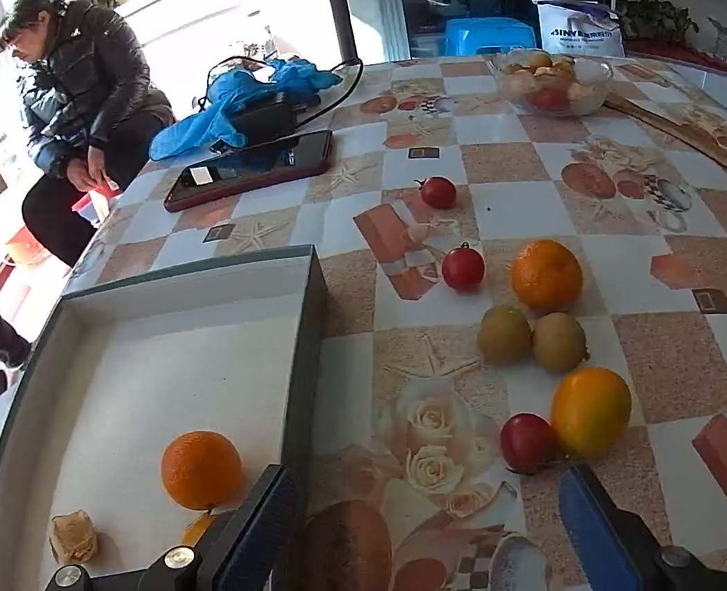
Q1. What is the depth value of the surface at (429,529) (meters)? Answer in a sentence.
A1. Looking through the camera, the surface at (429,529) is about 0.145 m away.

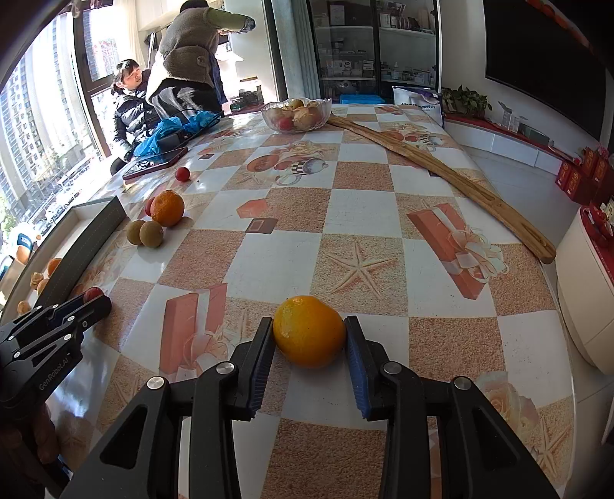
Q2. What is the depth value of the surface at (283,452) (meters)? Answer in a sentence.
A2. Looking through the camera, the surface at (283,452) is about 0.085 m away.

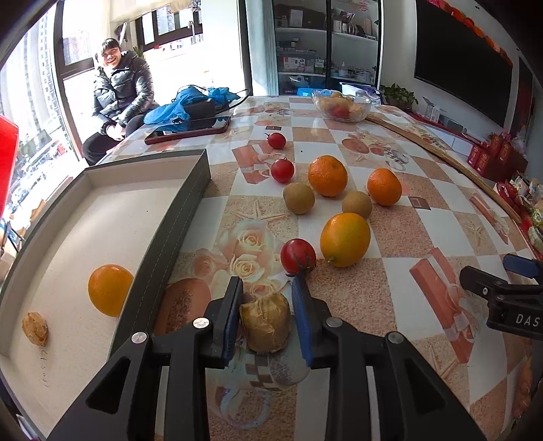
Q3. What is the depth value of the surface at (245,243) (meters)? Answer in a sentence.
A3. Looking through the camera, the surface at (245,243) is about 0.153 m away.

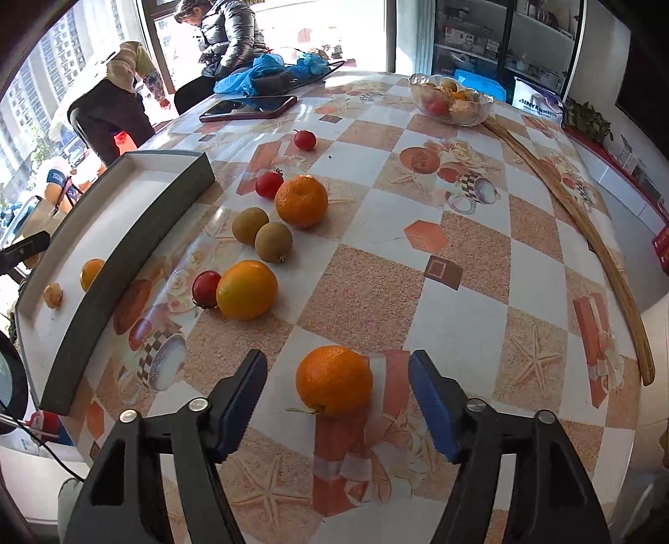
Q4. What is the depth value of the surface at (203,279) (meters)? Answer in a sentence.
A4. Looking through the camera, the surface at (203,279) is about 0.144 m away.

